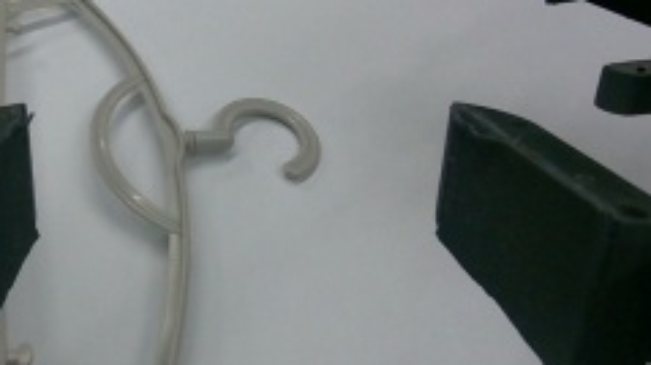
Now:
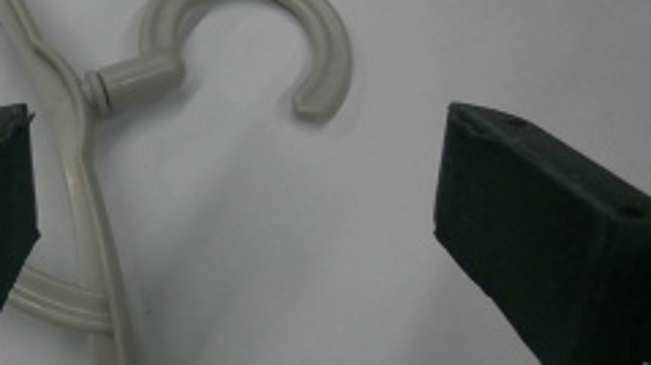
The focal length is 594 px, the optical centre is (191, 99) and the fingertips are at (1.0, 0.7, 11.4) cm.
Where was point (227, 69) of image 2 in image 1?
[254, 149]
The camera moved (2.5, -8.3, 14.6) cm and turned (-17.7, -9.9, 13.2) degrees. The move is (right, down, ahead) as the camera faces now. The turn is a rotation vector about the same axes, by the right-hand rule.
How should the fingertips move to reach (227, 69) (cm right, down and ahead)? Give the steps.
In image 1: (254, 149)
Lens distortion: small
Corrected for the turn = (254, 149) rotated by (17.7, 9.9, -13.2) degrees = (352, -67)
Shift in y = -67 − 69 = -136 px
Pixels from centre = -67 − 99 = -166 px
Depth = (focal length × move down − pixels from centre × move ahead) / shift = (594 × (-8.3) − (-166) × 14.6) / (-136) = (-4930.2 − (-2423.6)) / (-136) = -2506.6 / (-136) = 18.4 cm
Right of the camera = (x − centre x) × depth / focal length = (227 − 191) × 18.4 / 594 = 1.1 cm
Down from the camera = (y − centre y) × depth / focal length = (69 − 99) × 18.4 / 594 = -0.9 cm
Offset = (right, down, depth) − fingertips = (1.1, -0.9, 18.4) − (1.0, 0.7, 11.4) = (0.1, -1.6, 7.0) cm
Between the fingers? no
